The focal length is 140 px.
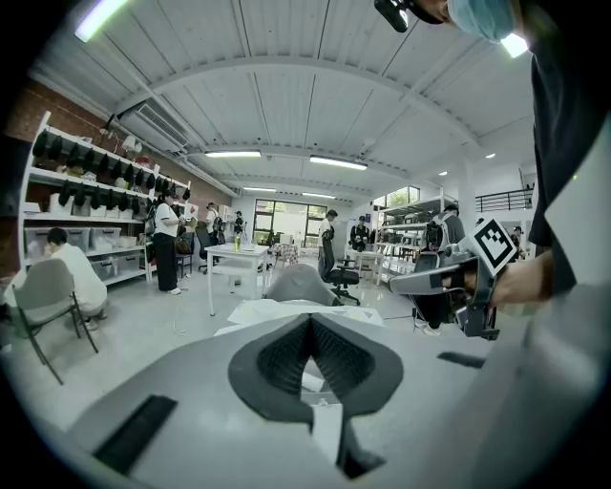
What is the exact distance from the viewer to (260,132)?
92.08 inches

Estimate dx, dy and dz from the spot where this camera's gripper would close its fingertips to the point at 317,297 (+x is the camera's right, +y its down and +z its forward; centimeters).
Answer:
(7.2, 35.2, 92.4)

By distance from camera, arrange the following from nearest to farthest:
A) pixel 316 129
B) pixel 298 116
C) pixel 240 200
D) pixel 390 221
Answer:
1. pixel 298 116
2. pixel 316 129
3. pixel 390 221
4. pixel 240 200

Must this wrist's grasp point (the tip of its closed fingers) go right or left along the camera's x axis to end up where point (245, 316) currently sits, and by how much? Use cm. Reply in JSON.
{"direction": "left", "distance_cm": 26.1}

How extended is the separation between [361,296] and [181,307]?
2.84m

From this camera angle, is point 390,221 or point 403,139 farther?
point 390,221

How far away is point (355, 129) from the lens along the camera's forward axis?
204.0 centimetres

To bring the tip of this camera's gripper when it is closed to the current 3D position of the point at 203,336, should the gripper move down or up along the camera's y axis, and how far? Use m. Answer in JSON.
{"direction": "down", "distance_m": 0.852}

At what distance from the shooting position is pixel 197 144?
8.199 ft

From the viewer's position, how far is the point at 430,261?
51.72 inches

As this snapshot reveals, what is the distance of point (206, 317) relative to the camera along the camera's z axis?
1.37 metres

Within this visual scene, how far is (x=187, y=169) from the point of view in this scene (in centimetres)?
291.4

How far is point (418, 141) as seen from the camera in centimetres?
188.2

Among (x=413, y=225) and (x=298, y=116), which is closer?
(x=298, y=116)

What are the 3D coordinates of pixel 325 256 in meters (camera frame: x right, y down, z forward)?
(0.281, 0.203, 2.186)

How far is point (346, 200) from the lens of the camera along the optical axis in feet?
15.57

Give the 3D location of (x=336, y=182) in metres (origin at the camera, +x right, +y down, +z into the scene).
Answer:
(0.998, -2.022, 4.571)

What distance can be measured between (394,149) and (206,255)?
457.0 centimetres

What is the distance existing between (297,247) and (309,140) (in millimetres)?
2497

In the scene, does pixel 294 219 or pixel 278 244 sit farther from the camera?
pixel 294 219

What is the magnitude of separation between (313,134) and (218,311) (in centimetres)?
327.0

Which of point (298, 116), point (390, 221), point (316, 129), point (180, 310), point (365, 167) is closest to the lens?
point (180, 310)

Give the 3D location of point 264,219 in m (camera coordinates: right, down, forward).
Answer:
(-1.352, -0.779, 4.538)

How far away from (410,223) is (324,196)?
2.75 m

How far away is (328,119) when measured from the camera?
75.59 inches

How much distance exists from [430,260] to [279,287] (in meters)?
1.60

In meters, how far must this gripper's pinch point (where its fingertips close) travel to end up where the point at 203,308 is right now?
2.11
